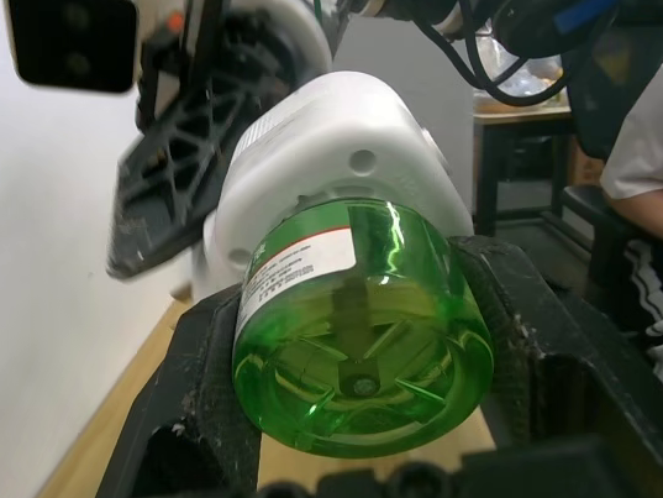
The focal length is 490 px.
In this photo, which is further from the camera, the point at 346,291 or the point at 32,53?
the point at 32,53

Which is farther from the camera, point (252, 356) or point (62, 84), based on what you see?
point (62, 84)

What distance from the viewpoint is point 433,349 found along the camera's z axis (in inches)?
3.19

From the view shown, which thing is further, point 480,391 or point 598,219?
point 598,219

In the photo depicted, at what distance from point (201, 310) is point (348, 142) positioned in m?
0.042

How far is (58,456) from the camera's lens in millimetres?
364

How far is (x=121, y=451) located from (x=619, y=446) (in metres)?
0.065

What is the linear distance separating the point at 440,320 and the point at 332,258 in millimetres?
20

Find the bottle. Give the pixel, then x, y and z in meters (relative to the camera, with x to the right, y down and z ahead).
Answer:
[358, 335], at (0.004, 0.014, 0.080)

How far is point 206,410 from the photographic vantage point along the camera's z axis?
0.066 metres

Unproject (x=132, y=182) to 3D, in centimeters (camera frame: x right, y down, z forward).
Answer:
(-5.2, -1.7, 12.6)

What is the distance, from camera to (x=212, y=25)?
14.1 centimetres

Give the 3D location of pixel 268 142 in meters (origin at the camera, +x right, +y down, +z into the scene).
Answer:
(-0.013, -0.022, 0.103)

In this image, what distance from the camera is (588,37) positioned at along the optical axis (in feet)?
0.930

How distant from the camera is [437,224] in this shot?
107 millimetres

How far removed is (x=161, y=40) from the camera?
14.9 centimetres

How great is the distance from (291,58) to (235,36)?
0.062 ft

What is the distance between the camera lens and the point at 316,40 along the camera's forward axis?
159 millimetres
